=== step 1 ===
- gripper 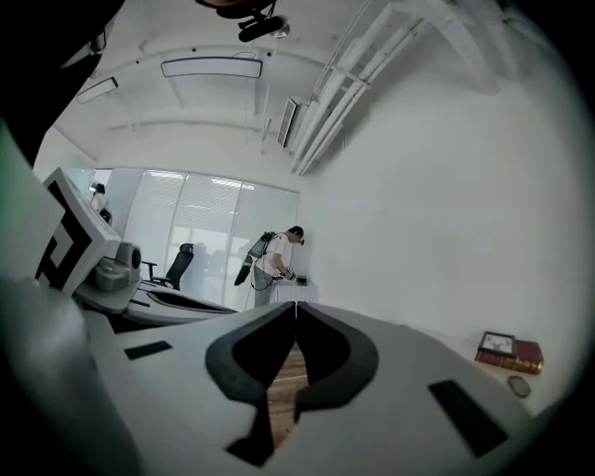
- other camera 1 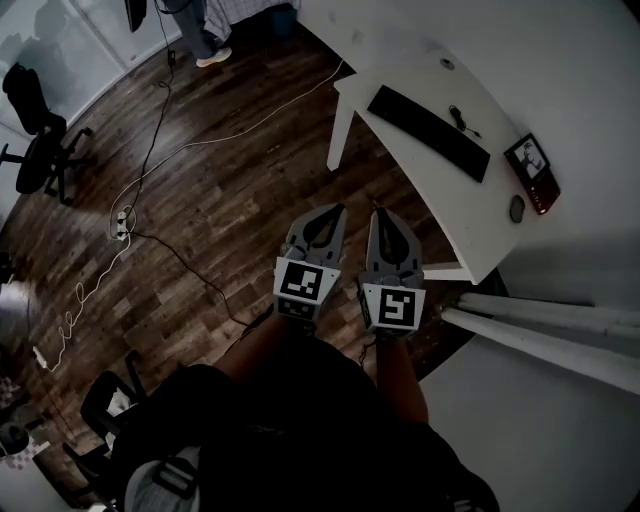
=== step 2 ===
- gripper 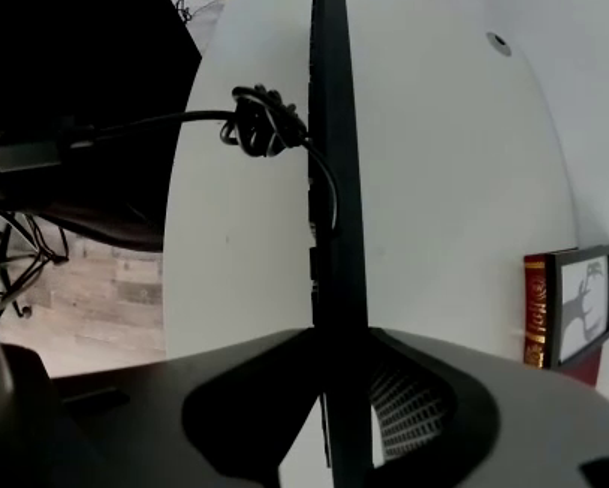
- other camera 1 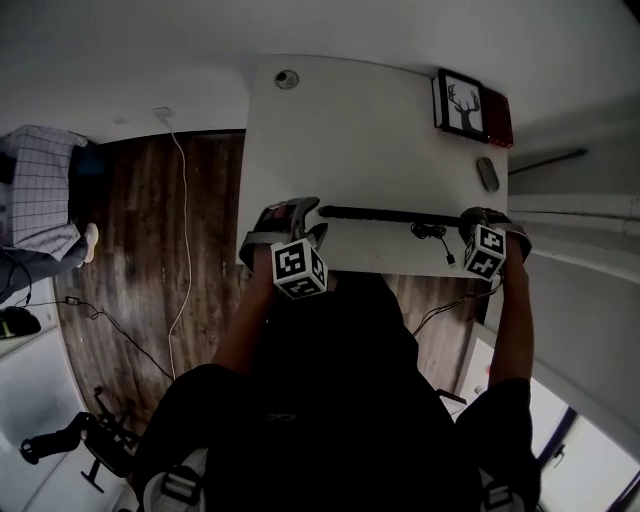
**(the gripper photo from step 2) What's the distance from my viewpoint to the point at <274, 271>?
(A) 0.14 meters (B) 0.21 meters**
B

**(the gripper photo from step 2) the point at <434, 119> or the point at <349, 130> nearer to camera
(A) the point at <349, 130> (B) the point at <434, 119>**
A

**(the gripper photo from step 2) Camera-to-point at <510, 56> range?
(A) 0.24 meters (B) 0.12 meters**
A

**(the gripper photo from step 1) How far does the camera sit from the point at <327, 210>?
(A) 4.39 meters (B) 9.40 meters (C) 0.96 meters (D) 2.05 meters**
D

